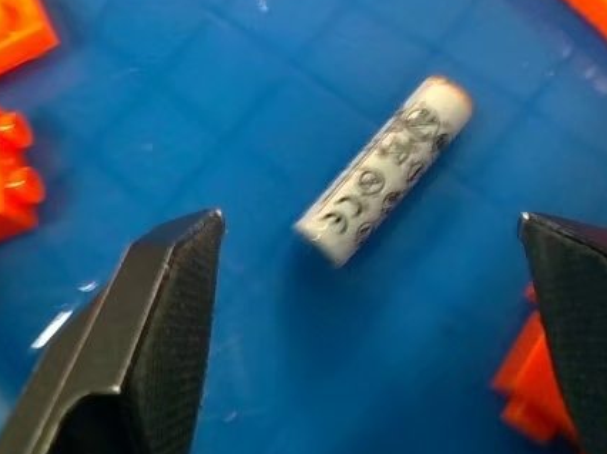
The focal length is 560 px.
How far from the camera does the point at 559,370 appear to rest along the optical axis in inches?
3.56

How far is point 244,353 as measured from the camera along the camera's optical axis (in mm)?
120

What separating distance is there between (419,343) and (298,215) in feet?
0.126

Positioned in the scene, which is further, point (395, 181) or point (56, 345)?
point (395, 181)

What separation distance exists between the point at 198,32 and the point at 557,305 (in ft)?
0.364

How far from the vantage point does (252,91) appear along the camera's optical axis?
14.3 centimetres

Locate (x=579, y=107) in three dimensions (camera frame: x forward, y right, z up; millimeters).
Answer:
(138, 68, 29)

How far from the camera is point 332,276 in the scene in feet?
0.410

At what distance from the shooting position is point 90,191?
133 mm

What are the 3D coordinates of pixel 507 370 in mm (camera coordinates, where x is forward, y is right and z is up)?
(113, 40, -28)

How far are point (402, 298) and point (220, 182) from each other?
0.050 m

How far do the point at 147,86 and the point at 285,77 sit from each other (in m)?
0.036

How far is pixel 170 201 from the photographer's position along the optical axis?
0.436 feet

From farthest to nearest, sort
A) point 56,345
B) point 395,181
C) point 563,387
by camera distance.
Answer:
point 395,181
point 563,387
point 56,345

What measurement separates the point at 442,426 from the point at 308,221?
0.048 meters

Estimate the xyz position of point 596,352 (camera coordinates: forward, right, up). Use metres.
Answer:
(0.079, 0.040, -0.017)

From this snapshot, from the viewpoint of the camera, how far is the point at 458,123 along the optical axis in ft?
0.412

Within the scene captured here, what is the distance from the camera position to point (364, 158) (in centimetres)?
12.1

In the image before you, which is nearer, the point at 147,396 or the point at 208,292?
the point at 147,396

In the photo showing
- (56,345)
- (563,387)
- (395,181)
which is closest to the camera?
(56,345)

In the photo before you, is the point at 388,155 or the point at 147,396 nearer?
the point at 147,396

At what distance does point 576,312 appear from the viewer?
85mm

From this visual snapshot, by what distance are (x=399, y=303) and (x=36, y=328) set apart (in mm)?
79
